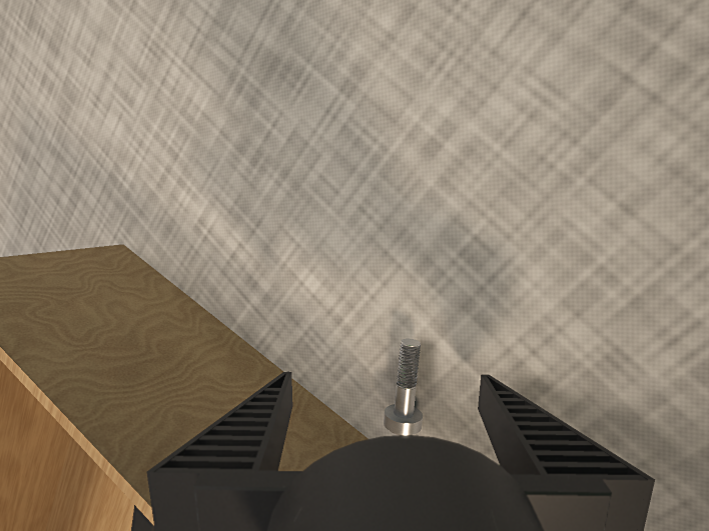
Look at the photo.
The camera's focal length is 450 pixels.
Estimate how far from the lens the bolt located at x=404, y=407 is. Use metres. 0.172 metres
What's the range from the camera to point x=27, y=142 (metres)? 0.276 metres
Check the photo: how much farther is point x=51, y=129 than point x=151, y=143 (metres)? 0.035 metres
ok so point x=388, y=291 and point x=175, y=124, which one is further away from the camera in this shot point x=175, y=124
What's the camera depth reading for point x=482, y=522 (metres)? 0.069 metres
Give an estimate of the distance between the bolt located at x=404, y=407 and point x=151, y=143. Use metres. 0.179 metres
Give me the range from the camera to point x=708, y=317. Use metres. 0.135 metres
